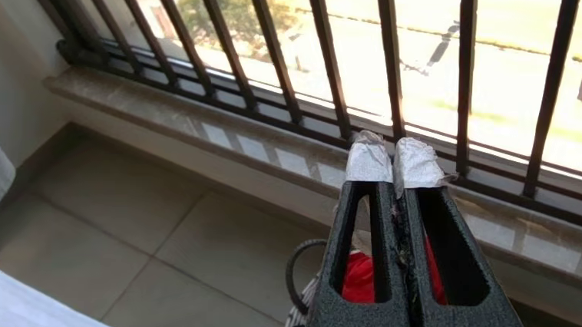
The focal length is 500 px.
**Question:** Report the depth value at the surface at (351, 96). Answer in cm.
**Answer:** I'd estimate 110.8cm.

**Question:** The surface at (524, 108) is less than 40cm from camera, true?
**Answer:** no

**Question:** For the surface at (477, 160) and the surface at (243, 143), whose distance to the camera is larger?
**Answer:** The surface at (243, 143) is further away.

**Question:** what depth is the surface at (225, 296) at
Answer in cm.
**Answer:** 141.1cm from the camera.

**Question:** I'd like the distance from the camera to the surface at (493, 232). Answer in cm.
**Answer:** I'd estimate 100.6cm.

